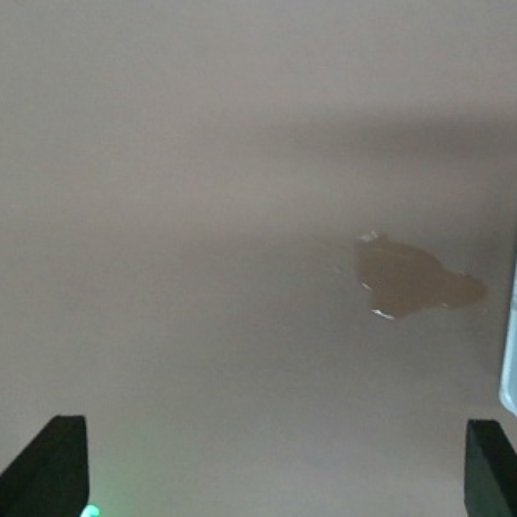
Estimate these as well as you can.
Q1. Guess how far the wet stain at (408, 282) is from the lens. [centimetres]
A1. Maybe 49.3 centimetres.

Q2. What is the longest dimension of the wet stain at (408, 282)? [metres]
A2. It measures roughly 0.088 metres.

